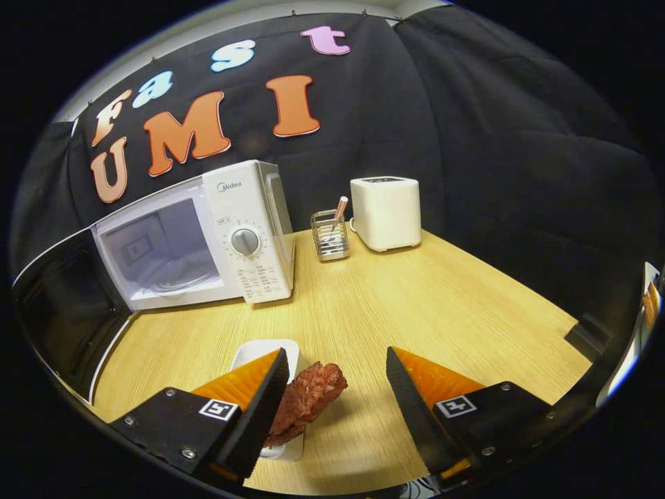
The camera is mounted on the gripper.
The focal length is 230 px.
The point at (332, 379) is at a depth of 12.8 centimeters.
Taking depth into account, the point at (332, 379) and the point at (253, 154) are 68.1 centimeters apart.
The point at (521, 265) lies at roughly 51.8 centimeters from the camera.
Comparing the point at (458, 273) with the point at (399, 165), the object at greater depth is the point at (399, 165).
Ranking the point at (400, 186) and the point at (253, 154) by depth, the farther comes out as the point at (253, 154).
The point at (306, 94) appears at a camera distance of 53.6 centimeters.
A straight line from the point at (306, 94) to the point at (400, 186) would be 50.6 centimeters long.
